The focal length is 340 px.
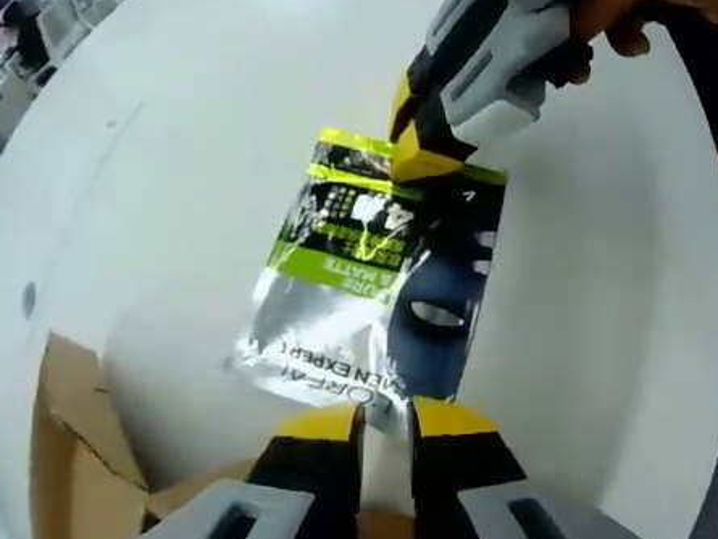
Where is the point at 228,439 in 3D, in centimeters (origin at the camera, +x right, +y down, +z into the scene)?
(-7.5, 9.6, 16.5)

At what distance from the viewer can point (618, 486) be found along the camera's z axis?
118 mm

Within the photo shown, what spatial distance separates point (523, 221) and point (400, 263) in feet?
0.246

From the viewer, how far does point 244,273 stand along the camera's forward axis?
0.641 feet

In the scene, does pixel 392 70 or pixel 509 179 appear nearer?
pixel 509 179

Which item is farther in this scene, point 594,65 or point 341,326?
point 594,65

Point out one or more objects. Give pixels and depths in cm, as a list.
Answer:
- white round table (197,141): 24.1 cm

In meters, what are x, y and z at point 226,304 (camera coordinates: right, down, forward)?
(-0.078, 0.021, 0.191)

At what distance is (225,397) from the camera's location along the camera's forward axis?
0.568ft

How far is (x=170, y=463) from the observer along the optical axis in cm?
16.4

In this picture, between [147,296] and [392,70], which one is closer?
[147,296]

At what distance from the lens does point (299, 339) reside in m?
0.176

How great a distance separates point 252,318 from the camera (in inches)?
7.25

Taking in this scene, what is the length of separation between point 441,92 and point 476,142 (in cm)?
2.7

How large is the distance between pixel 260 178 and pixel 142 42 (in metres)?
0.413

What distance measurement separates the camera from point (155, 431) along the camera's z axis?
0.172 metres

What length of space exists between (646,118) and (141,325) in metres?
0.416

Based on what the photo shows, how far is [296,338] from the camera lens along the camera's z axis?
0.578ft
